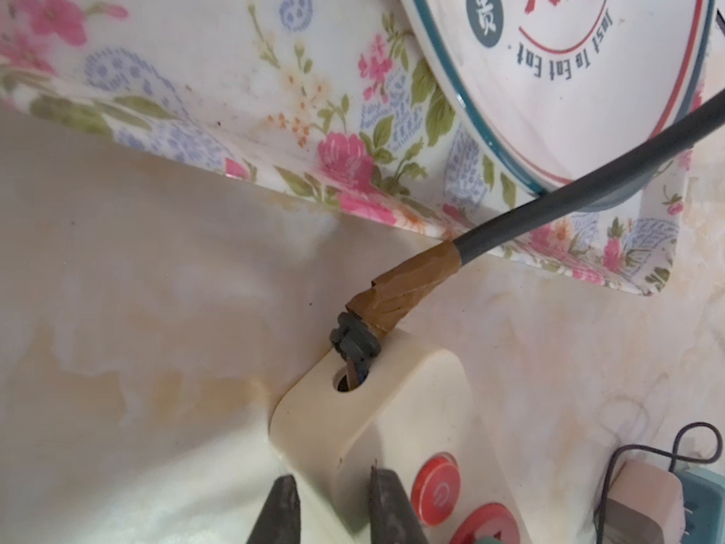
depth of the surface at 456,42 = 4.7 inches
camera range to the surface at 70,481 = 3.3 inches
the surface at 415,519 camera range = 3.1 inches
the surface at 251,265 distance from lens = 4.1 inches
camera range to the surface at 617,372 = 9.8 inches
the surface at 24,392 depth (from camera) = 3.1 inches
the surface at 654,361 camera depth = 11.1 inches
